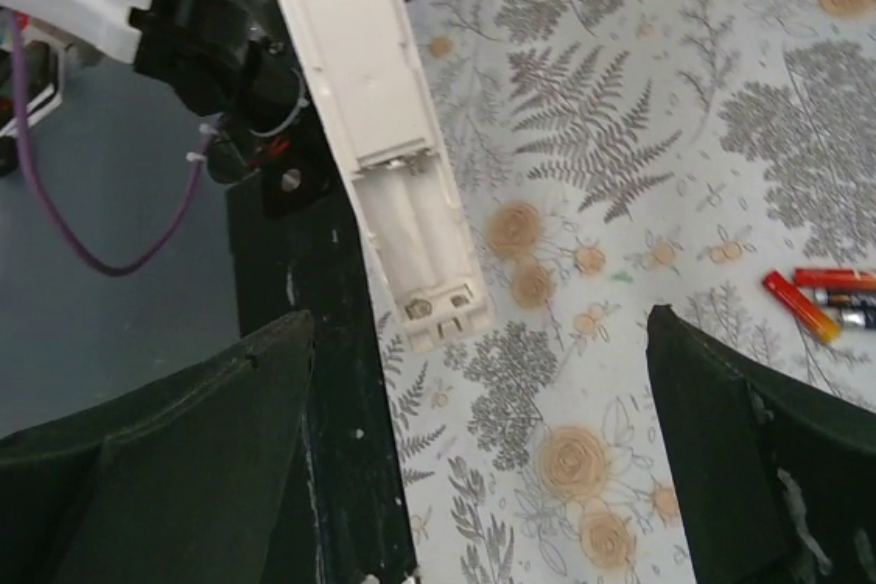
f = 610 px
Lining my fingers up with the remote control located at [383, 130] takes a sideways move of 25 millimetres left.
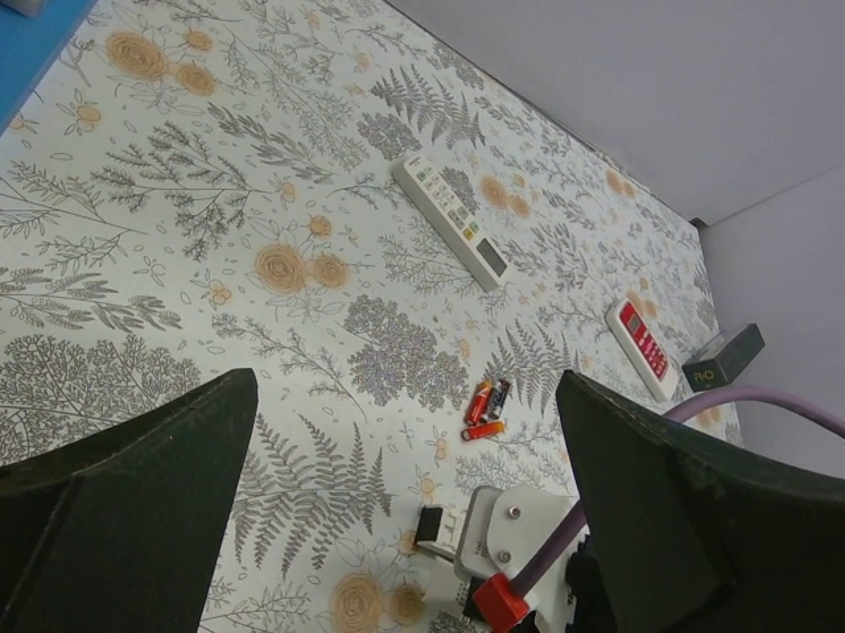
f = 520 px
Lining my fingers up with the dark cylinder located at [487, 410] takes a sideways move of 66 millimetres right.
